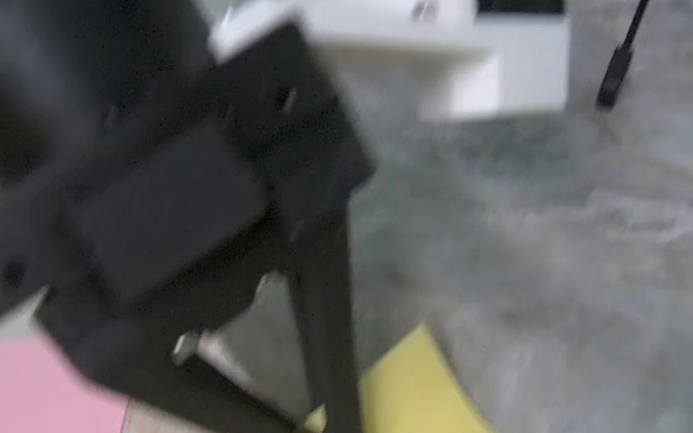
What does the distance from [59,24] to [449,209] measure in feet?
0.51

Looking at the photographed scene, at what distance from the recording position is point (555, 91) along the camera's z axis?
0.15 meters

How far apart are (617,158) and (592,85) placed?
0.05 m

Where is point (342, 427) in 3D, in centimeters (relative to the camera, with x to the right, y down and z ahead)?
(-0.1, 5.3, 14.2)

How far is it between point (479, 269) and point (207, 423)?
116 millimetres

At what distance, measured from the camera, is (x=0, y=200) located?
0.279 ft

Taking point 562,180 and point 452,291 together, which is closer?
point 452,291

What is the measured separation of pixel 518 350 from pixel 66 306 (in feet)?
0.45

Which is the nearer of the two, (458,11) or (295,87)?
(295,87)

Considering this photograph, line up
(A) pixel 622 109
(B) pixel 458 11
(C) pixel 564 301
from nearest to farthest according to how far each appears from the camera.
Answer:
(B) pixel 458 11 → (C) pixel 564 301 → (A) pixel 622 109

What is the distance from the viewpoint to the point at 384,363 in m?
0.17

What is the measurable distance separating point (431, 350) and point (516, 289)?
43 millimetres

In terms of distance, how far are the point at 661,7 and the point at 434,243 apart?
18.8 cm

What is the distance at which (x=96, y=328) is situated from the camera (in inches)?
4.23

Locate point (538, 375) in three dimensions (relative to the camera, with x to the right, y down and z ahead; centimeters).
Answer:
(6.1, 4.8, 17.3)

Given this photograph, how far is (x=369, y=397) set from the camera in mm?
165

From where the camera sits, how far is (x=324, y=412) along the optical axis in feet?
0.46

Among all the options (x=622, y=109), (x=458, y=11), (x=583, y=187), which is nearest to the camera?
(x=458, y=11)

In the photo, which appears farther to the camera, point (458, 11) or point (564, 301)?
point (564, 301)

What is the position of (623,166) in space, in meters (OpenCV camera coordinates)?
(0.111, -0.017, 0.232)

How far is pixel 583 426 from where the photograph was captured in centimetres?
16.1

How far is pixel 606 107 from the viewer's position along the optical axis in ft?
0.84

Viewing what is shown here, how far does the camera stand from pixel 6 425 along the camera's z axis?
17.5cm
